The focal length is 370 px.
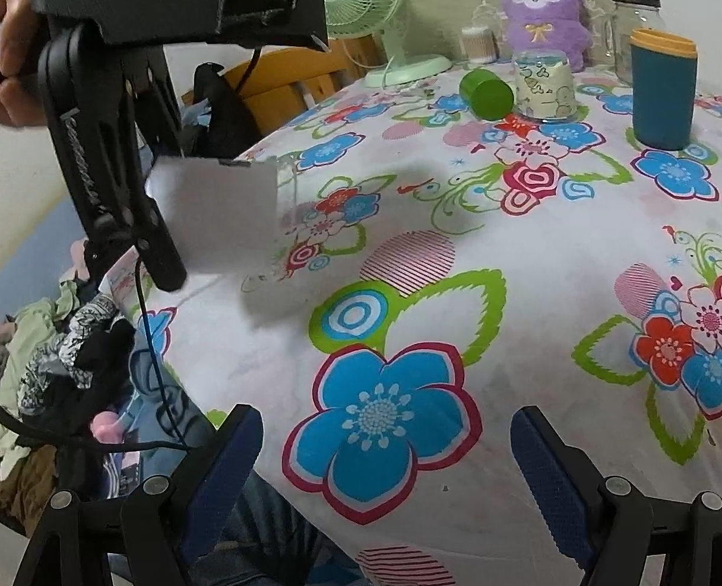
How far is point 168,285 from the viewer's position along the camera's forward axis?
0.549 feet

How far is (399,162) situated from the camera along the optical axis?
0.33 metres

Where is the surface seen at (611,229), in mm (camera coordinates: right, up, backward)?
(152, 41, -183)

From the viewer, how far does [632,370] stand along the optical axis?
0.12 meters

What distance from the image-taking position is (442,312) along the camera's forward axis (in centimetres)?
18.6

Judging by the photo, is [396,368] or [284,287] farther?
[284,287]

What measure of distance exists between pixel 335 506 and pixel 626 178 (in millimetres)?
285

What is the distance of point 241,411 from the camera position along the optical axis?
10.4 cm

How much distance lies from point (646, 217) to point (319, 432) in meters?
0.23

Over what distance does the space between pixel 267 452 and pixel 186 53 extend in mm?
1476

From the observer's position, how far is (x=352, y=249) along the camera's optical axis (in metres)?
0.25

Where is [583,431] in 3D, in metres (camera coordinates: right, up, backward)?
(0.087, -0.054, -0.117)

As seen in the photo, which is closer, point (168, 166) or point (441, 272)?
point (168, 166)

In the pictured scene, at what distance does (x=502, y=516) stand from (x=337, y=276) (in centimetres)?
17.1

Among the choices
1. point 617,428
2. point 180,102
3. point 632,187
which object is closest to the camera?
point 617,428

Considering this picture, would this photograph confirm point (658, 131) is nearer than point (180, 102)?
Yes

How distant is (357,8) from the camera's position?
0.46m

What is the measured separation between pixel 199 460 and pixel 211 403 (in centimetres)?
12.8

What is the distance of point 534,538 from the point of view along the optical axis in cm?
9.7

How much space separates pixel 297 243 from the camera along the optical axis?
0.932 ft

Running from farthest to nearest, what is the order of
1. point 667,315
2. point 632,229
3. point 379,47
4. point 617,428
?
1. point 379,47
2. point 632,229
3. point 667,315
4. point 617,428

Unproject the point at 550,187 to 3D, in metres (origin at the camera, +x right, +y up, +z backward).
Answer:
(0.135, 0.079, -0.231)

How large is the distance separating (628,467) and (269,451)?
16.0cm
